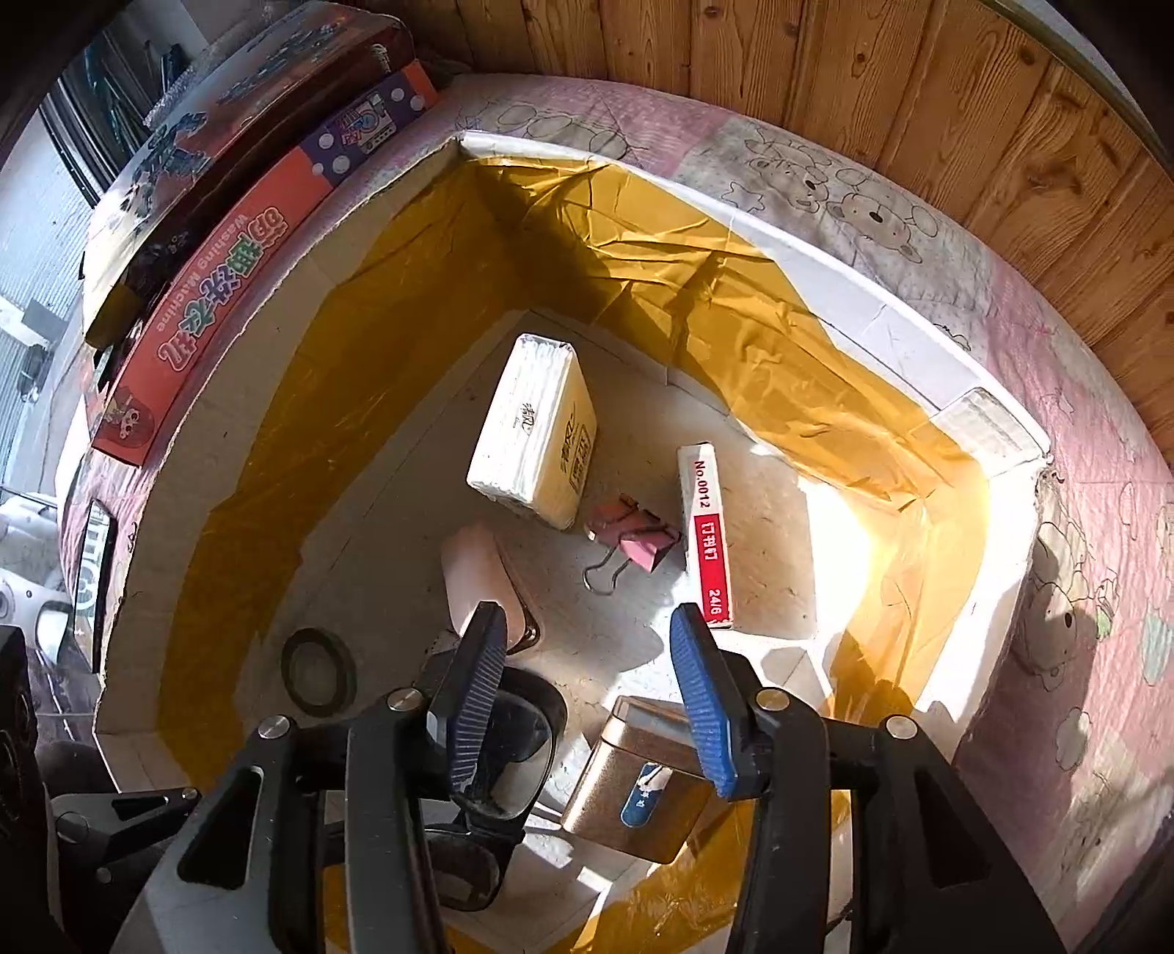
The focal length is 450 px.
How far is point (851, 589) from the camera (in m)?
0.178
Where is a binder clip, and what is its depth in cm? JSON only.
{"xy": [621, 525], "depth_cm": 19.7}
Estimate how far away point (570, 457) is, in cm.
15.9
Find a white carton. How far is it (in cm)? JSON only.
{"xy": [706, 558], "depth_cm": 15.7}
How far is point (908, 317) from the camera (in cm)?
8.6
